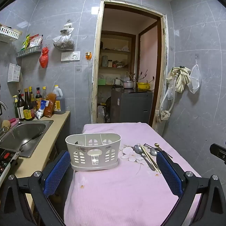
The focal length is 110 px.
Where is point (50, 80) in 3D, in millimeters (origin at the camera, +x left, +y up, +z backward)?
(557, 306, -818)

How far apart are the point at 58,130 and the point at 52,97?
344 millimetres

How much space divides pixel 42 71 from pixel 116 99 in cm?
107.1

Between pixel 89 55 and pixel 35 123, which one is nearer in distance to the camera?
pixel 35 123

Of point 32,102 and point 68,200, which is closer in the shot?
point 68,200

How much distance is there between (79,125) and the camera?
101.2cm

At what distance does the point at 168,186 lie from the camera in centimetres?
27.2

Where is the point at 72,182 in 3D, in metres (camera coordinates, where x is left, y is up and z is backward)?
(0.140, -0.234, -0.293)

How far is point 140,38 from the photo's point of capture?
1742 mm

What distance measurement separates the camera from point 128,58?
2.104 m

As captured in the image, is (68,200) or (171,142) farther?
(171,142)

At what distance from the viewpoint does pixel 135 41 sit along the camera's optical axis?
1873mm

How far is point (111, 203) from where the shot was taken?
0.224 meters

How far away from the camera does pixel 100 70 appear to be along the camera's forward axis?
83.47 inches

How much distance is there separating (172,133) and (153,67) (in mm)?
1005

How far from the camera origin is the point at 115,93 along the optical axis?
62.58 inches

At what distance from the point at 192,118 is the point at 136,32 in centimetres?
207.2
